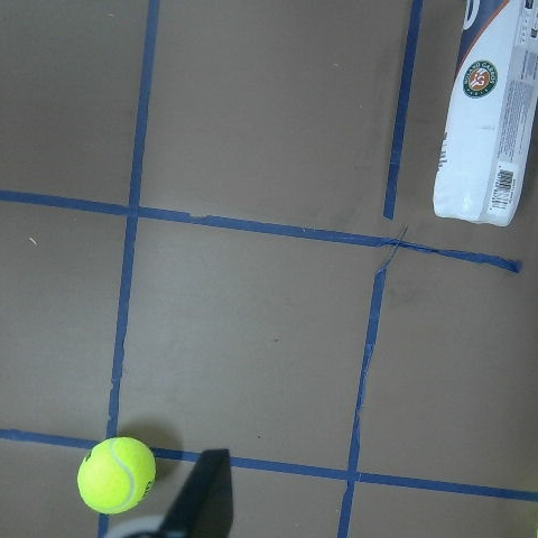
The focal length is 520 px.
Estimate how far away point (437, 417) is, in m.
0.523
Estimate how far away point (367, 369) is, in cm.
51.8
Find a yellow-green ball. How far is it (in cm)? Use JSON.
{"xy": [117, 473], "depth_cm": 46.5}
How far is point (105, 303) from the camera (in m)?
0.507
